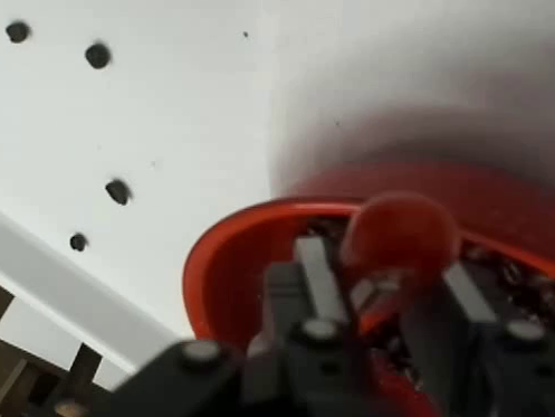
(1) hey which is further back, the point at column 497, row 229 or the point at column 283, row 117
Answer in a sentence.
Solution: Of the point at column 497, row 229 and the point at column 283, row 117, the camera is farther from the point at column 283, row 117.
(2) Along the viewing direction, how far away is the point at column 53, row 296 in millimetres? Answer in a sentence.
Solution: The point at column 53, row 296 is at a depth of 411 mm.
(3) Distance between the point at column 497, row 229 and the point at column 283, row 117 please
Report lengths in millimetres. Answer in a sentence.
Solution: From the point at column 497, row 229 to the point at column 283, row 117 it is 92 mm.
(4) Work out which of the point at column 125, row 212 and the point at column 350, row 283 is closer to the camera. Answer in a sentence.
Solution: Comparing the point at column 125, row 212 with the point at column 350, row 283, the nearer to the camera is the point at column 350, row 283.
(5) How far is the point at column 125, row 212 away from the point at column 446, row 26 in millimetres? Answer in a sentence.
Solution: A straight line from the point at column 125, row 212 to the point at column 446, row 26 would be 187 mm long.
